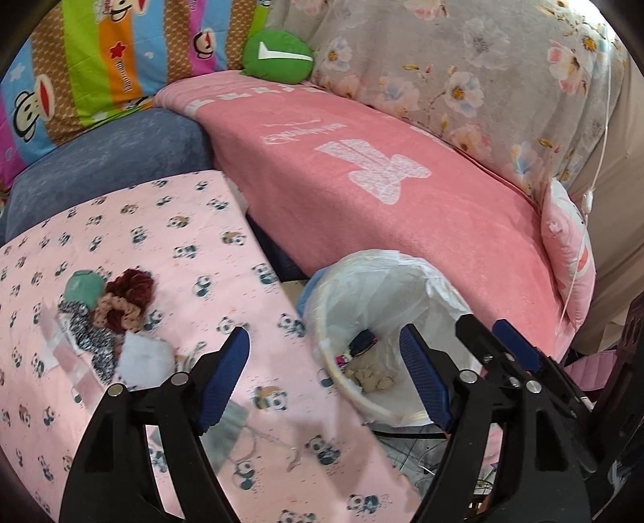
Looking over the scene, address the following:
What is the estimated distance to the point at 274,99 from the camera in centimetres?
70.3

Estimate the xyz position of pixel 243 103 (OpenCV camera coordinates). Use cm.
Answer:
(-24.8, -49.4, 63.1)

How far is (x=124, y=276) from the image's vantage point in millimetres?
238

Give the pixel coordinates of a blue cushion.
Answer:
[104,161]

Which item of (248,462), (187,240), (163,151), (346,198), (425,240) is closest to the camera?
(248,462)

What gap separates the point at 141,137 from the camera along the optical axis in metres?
0.525

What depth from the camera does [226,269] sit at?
12.35 inches

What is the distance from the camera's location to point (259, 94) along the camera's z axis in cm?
71.2

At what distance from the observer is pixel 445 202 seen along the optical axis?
0.500m

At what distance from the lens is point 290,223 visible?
543 millimetres

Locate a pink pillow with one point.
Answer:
(571,250)

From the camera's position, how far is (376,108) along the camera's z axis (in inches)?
36.44

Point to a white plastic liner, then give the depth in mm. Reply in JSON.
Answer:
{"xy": [386, 282], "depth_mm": 410}

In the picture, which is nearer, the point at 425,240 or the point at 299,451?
the point at 299,451

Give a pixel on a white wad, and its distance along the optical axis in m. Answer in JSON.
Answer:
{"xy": [145, 358], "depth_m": 0.181}

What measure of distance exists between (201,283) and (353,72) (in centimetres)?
107.6

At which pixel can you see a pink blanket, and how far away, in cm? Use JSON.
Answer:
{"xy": [362, 193], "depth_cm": 43.1}

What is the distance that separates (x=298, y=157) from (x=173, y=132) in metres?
0.445

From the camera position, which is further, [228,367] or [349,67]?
[349,67]

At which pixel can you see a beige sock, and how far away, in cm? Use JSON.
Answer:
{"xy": [370, 376], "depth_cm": 45.0}

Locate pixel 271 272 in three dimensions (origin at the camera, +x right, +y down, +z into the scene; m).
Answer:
(-0.070, 0.015, 0.333)

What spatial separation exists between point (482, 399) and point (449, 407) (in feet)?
0.039

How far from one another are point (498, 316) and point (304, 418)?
349 millimetres
